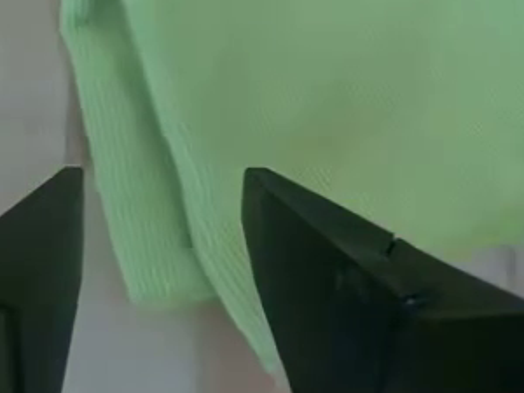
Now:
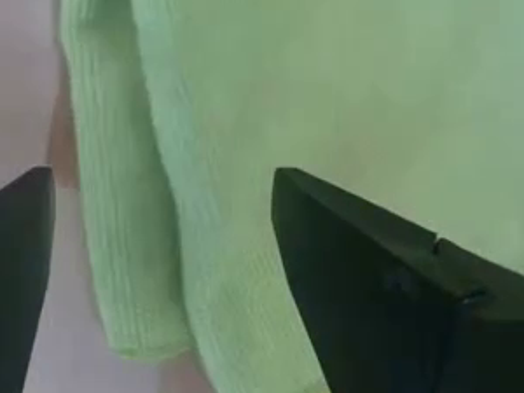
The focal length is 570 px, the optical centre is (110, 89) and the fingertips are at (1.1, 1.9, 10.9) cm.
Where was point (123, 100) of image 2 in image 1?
[120, 83]
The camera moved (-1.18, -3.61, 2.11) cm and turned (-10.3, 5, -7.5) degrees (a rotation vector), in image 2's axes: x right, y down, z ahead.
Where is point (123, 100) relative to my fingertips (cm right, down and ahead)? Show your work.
In image 1: (120, 83)
Lens distortion: small
Corrected for the turn = (120, 83) rotated by (10.3, -5, 7.5) degrees = (77, -23)
Disparity in y = -23 - 100 = -123 px
Pixels from centre = -23 - 89 = -112 px
Depth = (focal length * move down - pixels from centre * move ahead) / disparity = (570 * (-3.61) - (-112) * 2.11) / (-123) = (-2057.7 - (-236.32)) / (-123) = -1821.38 / (-123) = 14.8 cm
Right of the camera = (x - centre x) * depth / focal length = (123 - 110) * 14.8 / 570 = 0.3 cm
Down from the camera = (y - centre y) * depth / focal length = (100 - 89) * 14.8 / 570 = 0.3 cm
From the fingertips = (right, down, depth) - fingertips = (0.3, 0.3, 14.8) - (1.1, 1.9, 10.9) = (-0.8, -1.6, 3.9) cm
Between the fingers? no
